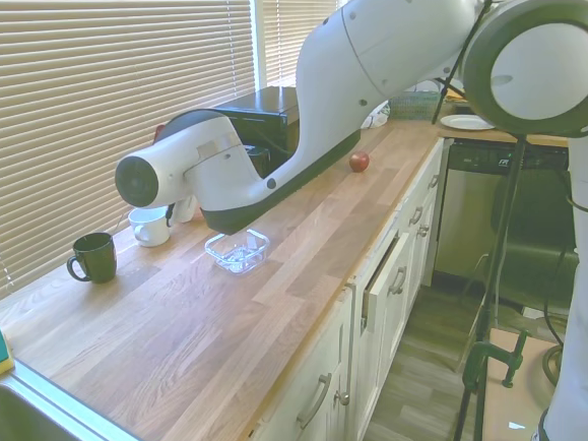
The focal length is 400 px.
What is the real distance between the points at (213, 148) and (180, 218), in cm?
22.4
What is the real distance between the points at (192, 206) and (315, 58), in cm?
42.9
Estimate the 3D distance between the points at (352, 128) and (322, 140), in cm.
3.7
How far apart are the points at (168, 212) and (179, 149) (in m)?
0.197
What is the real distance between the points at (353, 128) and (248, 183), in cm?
16.9
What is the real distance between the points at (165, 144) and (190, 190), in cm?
11.5
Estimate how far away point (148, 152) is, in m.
0.535
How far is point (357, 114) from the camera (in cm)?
44.1
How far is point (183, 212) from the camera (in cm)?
72.8
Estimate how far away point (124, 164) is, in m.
0.541
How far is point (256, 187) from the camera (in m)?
0.545
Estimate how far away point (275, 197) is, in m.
0.525
